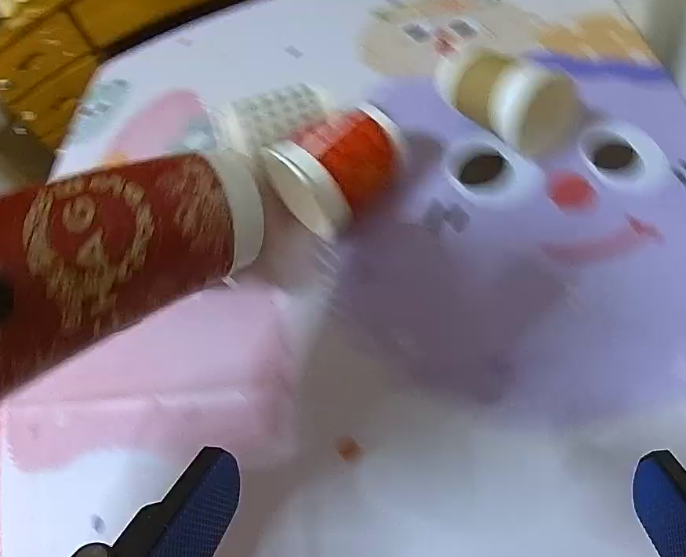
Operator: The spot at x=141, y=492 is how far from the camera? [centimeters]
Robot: ~30.6 cm
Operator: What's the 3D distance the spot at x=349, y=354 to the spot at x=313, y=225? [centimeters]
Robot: ~9.6 cm
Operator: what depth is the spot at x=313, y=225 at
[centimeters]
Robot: ~34.2 cm
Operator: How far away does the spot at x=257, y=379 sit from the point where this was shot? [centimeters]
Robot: ~31.8 cm
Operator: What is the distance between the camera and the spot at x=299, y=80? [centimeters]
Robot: ~44.5 cm
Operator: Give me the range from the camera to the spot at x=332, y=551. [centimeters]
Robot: ~25.7 cm
